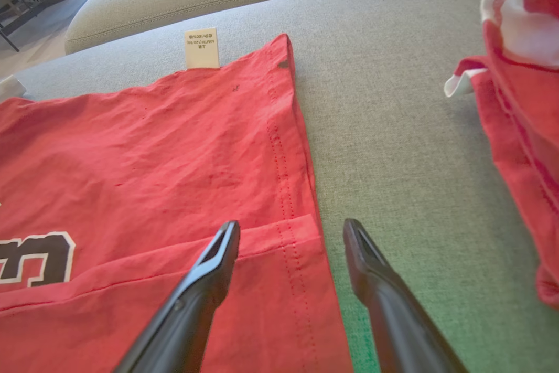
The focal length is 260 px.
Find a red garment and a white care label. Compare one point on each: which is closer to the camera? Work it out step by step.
Red garment: pixel (119, 171), depth ≈ 16.2 cm
White care label: pixel (201, 43), depth ≈ 20.9 cm
Compare the depths: 16.2 < 20.9
Closer to the camera: red garment
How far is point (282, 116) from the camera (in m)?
0.16
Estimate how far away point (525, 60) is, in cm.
12.8
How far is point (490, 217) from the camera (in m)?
0.13
